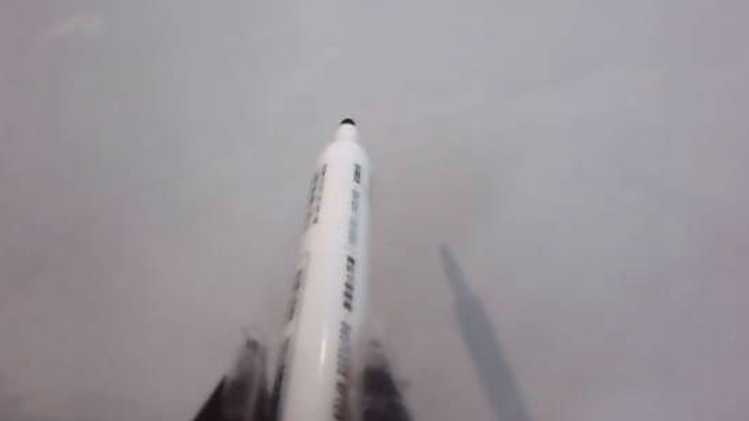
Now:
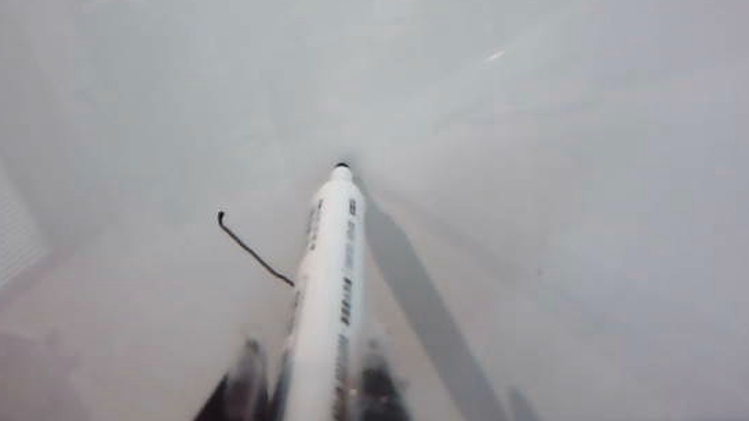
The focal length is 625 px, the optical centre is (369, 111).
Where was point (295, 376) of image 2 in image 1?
moved
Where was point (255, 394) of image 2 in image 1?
on the gripper
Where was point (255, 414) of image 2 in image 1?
on the gripper
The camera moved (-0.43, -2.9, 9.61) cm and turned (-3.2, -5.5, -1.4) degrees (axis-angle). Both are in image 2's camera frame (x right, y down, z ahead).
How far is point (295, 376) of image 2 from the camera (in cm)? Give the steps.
Match in image 1: it moved, so can't triangulate
Depth by eye ~ 9.1 cm
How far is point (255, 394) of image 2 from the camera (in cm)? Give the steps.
Match in image 1: it moves with the camera, so can't triangulate
Depth by eye ~ 8.3 cm
